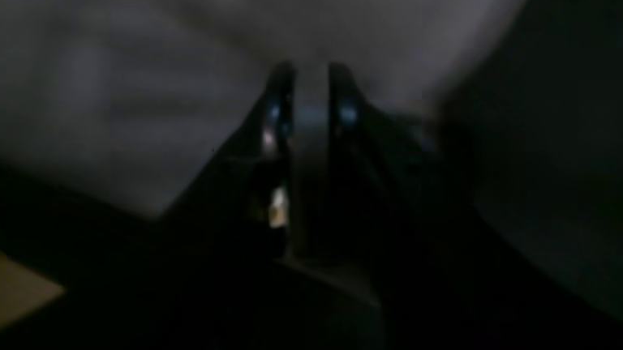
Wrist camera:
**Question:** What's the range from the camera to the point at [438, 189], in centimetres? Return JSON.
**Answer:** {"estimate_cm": 7.2}

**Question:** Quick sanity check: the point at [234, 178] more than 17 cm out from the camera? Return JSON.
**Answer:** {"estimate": false}

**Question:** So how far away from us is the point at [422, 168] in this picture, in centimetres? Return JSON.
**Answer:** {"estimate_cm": 7.6}

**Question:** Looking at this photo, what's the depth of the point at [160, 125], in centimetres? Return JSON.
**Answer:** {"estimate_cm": 14.7}

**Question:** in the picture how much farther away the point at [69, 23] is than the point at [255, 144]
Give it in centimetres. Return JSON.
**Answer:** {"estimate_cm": 6.7}

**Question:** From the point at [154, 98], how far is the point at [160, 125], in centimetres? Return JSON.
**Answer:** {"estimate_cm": 0.9}

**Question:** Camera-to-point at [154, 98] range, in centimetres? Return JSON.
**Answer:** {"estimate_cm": 14.6}

